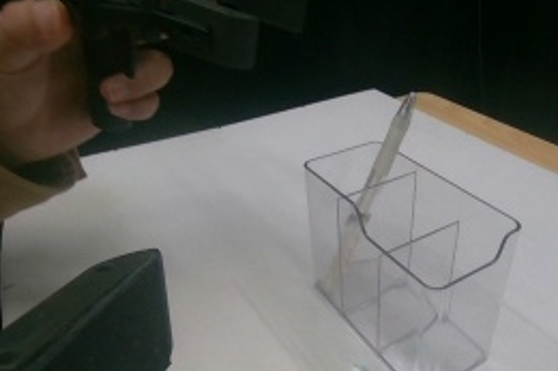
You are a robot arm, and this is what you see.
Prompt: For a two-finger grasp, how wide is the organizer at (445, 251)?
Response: 15.1 cm.

